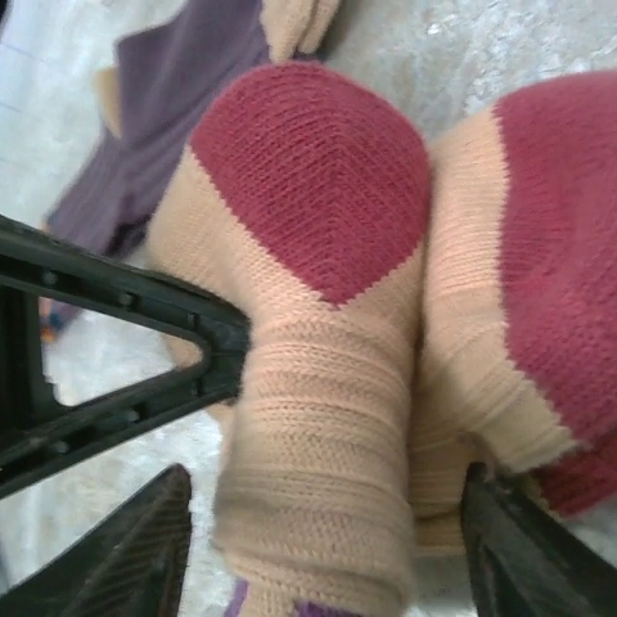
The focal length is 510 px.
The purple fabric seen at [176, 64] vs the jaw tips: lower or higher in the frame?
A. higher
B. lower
A. higher

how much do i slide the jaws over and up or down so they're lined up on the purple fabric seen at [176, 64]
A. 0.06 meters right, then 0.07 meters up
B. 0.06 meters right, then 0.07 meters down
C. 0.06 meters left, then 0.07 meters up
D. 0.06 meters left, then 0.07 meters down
C. 0.06 meters left, then 0.07 meters up

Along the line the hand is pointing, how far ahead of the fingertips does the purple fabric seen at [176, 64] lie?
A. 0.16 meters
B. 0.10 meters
A. 0.16 meters

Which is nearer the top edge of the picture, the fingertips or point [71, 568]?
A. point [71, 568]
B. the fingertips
B. the fingertips

